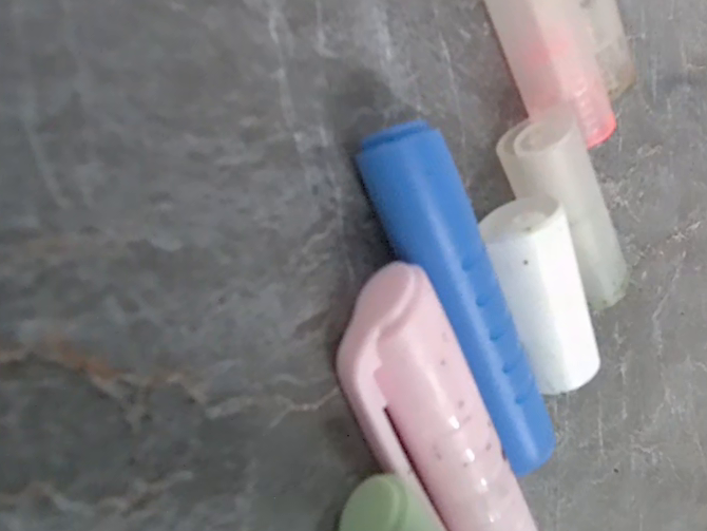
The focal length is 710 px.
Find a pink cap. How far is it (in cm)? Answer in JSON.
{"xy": [405, 378], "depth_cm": 9.3}
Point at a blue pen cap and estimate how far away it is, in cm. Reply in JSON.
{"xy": [413, 184], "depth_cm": 9.3}
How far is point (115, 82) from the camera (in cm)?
6.9
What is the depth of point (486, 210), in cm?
12.6
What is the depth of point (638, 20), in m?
0.187
